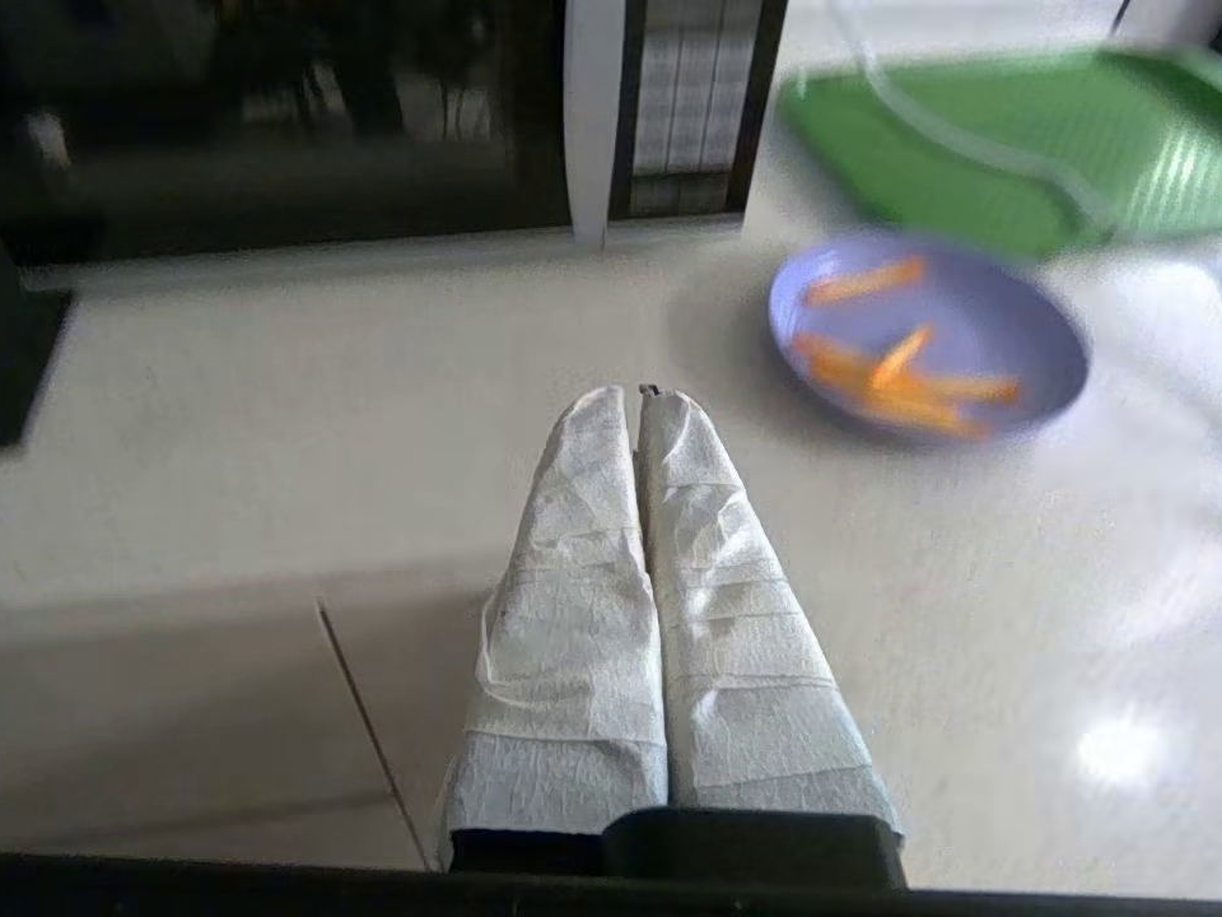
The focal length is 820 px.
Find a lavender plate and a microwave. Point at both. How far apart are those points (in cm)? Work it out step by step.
Lavender plate: at (1001, 329), depth ≈ 53.3 cm
Microwave: at (169, 129), depth ≈ 48.0 cm
Gap in the image plane ≈ 53.0 cm
Depth gap = 53.3 - 48.0 = 5.3 cm
Total distance = √(gap in the image plane² + depth gap²) = √(53.0² + 5.3²) = 53.3 cm
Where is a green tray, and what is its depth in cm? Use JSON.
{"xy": [1199, 150], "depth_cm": 66.6}
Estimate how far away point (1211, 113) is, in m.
0.69
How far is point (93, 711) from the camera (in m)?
0.50
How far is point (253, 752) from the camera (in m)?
0.56
